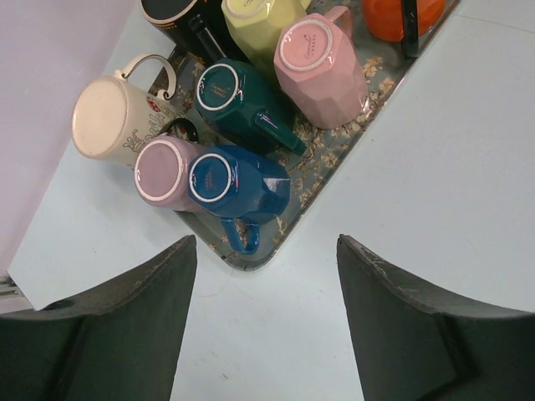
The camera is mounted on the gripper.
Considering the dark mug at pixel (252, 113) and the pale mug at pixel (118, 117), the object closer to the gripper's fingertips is the dark mug.
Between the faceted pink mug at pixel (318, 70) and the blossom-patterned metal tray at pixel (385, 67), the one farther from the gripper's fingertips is the blossom-patterned metal tray.
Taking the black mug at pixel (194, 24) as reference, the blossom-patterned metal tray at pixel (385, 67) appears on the right side in the photo.
